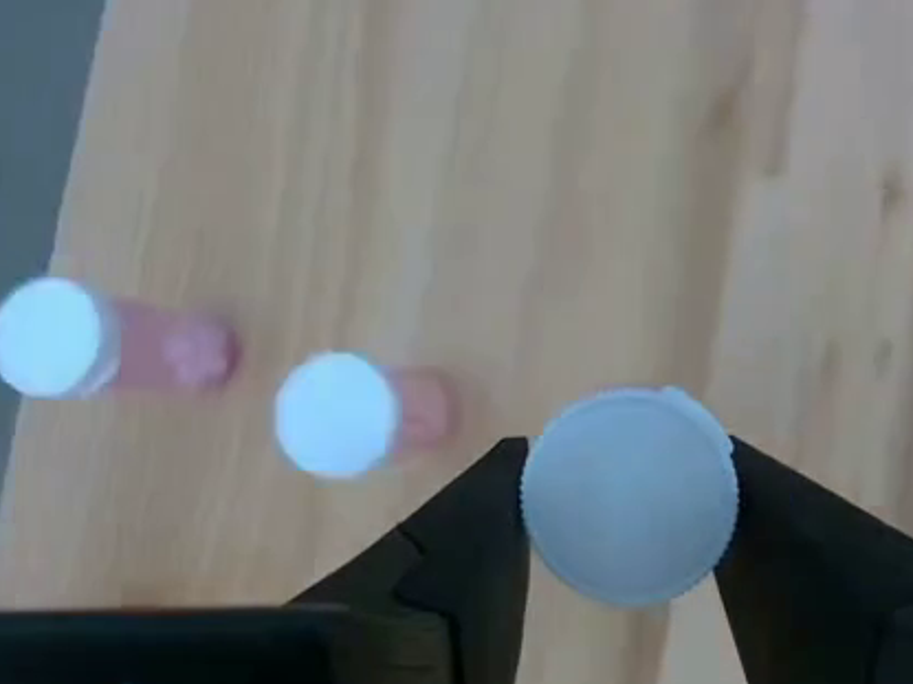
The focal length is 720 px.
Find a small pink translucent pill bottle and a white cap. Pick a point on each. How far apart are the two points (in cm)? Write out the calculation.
Small pink translucent pill bottle: pixel (82, 342), depth ~ 15.2 cm
White cap: pixel (628, 489), depth ~ 8.5 cm
Offset in the image plane ~ 11.1 cm
Depth offset = 15.2 - 8.5 = 6.7 cm
Straight-line distance = sqrt(offset in the image plane**2 + depth offset**2) = sqrt(11.1**2 + 6.7**2) = 13.0 cm
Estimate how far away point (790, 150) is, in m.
0.348
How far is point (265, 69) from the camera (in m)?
0.219
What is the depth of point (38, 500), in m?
0.214
